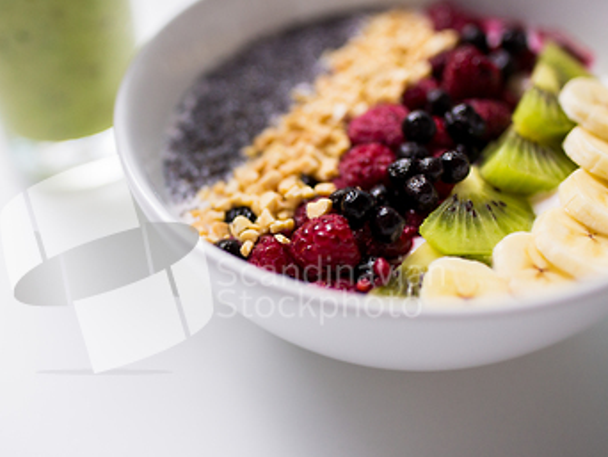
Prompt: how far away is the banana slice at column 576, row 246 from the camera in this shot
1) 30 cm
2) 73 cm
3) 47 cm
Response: 1)

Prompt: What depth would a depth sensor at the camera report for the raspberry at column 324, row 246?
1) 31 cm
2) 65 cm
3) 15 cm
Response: 1)

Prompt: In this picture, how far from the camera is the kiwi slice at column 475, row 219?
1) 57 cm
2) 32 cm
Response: 2)

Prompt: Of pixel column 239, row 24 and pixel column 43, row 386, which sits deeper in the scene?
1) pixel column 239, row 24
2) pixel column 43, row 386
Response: 1)

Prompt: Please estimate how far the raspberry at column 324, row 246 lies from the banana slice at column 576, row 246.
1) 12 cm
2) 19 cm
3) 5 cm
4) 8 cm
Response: 4)

